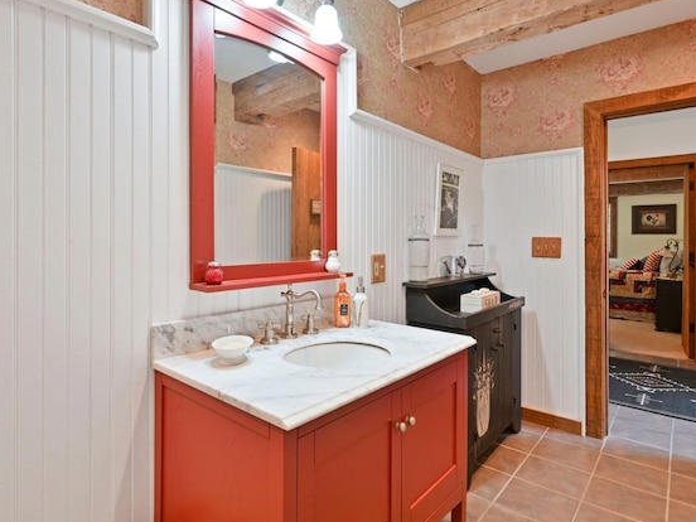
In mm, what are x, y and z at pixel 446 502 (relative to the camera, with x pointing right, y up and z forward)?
(349, -846, 1456)

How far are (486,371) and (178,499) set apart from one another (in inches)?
62.2

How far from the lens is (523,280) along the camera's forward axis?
279 cm

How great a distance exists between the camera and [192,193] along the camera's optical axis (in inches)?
52.3

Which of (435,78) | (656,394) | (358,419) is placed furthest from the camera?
(656,394)

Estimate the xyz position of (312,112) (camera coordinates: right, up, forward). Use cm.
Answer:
(-15, 62, 169)

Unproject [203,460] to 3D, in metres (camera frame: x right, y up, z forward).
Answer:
(-0.39, -0.54, 1.13)

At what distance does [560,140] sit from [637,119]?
2057 mm

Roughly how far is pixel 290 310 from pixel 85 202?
0.74 metres

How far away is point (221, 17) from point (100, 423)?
51.9 inches

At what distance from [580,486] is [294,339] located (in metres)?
1.65

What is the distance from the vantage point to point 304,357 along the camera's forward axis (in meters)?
1.48

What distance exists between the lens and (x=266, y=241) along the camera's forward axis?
1.54 metres

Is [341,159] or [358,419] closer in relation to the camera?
[358,419]

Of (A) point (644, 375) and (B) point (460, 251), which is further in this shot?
(A) point (644, 375)

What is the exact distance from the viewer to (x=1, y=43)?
3.21 feet

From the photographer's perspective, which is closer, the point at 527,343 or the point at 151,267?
the point at 151,267

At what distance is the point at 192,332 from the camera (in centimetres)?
135

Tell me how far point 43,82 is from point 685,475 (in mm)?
3123

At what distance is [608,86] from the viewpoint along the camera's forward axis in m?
2.45

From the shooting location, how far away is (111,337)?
1188mm

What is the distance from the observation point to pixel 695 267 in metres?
3.84

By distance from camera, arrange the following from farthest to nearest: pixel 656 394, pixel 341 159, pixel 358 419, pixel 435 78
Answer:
pixel 656 394 → pixel 435 78 → pixel 341 159 → pixel 358 419
